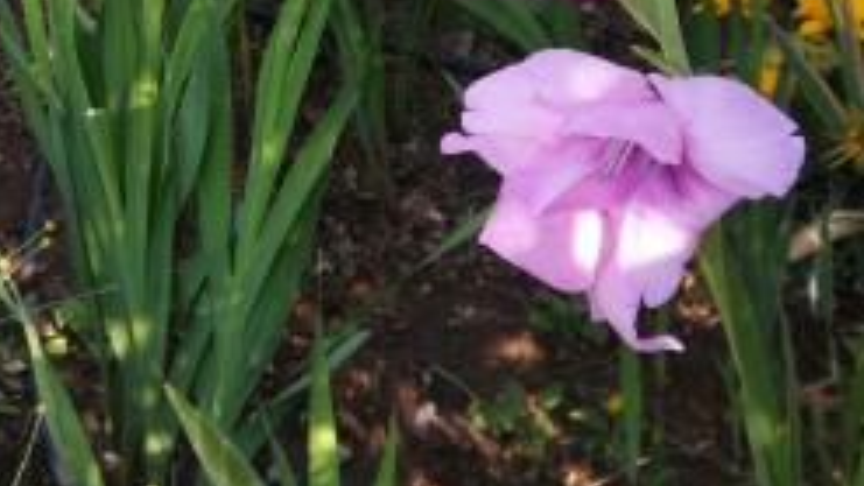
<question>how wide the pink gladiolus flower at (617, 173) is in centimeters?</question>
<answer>11.1</answer>
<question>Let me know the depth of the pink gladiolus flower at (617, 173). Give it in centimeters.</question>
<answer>82.1</answer>
